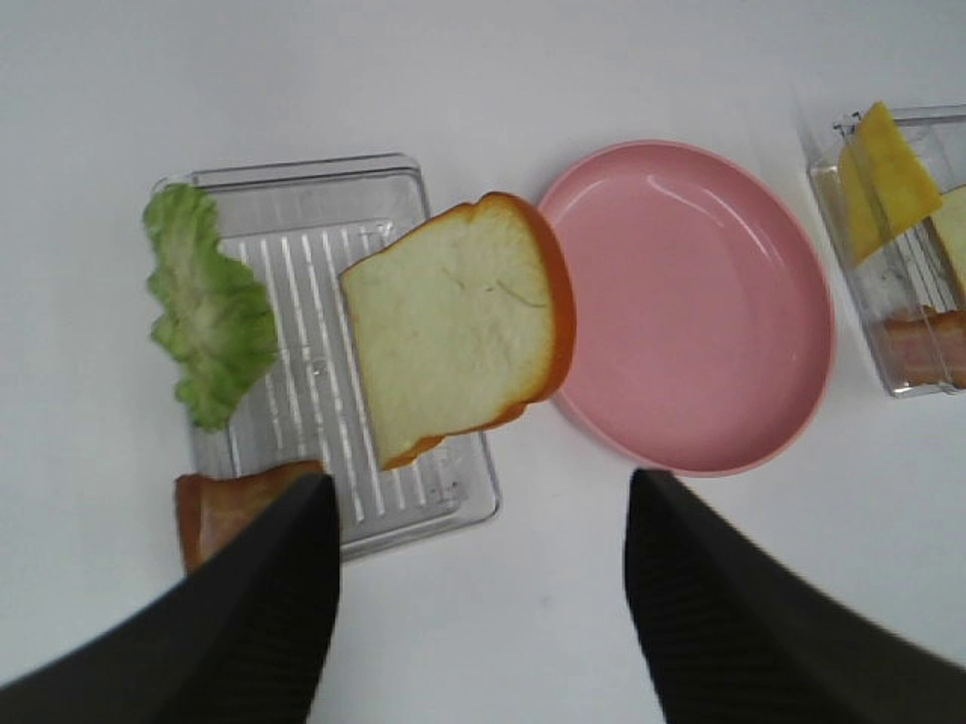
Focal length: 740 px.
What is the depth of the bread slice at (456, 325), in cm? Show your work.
True span ≈ 10.4 cm
Endpoints: (416, 229), (498, 424)
Apparent span = √((498 − 416)² + (424 − 229)²) = 212 px
Depth = focal length × true span ÷ apparent span = 740 × 10.4 ÷ 212 = 36.3 cm
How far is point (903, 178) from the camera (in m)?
0.463
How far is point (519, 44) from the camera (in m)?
0.498
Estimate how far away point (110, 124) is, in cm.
40.5
